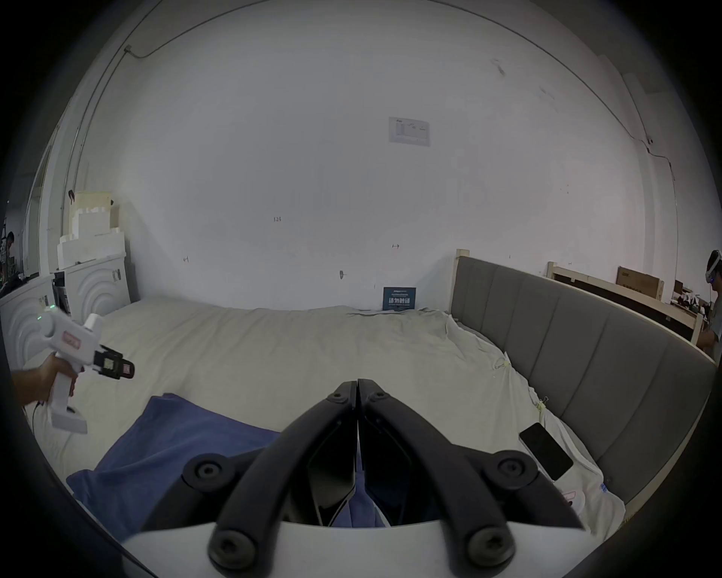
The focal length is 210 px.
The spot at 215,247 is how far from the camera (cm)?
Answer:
101.2
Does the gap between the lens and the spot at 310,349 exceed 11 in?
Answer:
yes
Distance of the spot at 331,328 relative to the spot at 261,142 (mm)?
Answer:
1032
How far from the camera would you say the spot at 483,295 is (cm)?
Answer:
74.8
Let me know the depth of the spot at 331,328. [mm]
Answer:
849
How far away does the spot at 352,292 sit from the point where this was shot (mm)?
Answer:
1118
